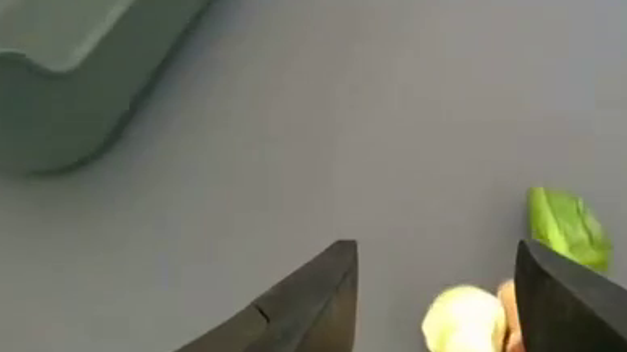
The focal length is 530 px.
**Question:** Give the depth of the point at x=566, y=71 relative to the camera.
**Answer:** 23.2cm

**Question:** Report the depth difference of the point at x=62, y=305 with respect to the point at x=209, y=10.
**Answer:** -6.9cm

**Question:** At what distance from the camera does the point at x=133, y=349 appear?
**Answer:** 21.0cm

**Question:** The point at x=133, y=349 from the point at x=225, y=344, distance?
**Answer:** 16.2cm

